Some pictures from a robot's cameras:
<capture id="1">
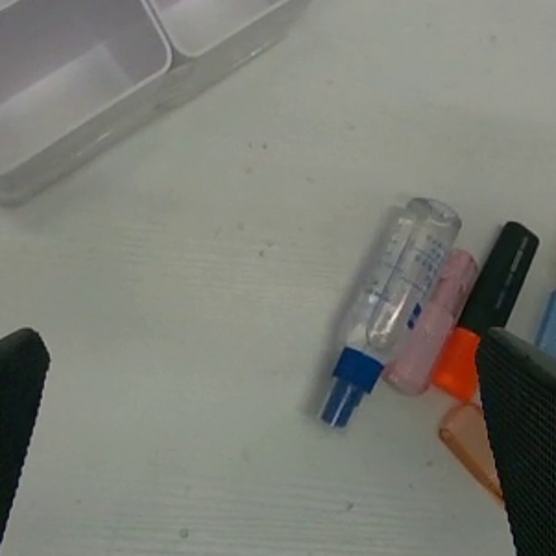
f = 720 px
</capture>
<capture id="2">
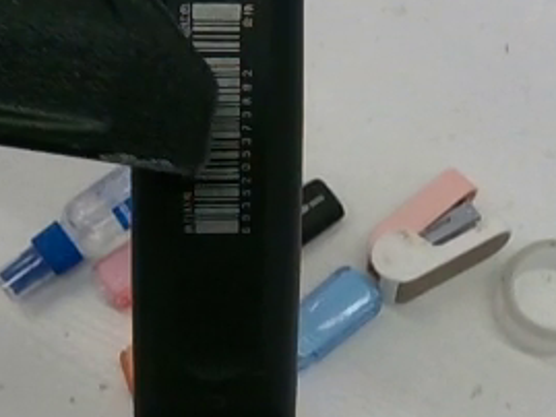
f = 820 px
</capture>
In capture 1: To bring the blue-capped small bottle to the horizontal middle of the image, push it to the left.
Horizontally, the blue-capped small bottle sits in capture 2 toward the left.
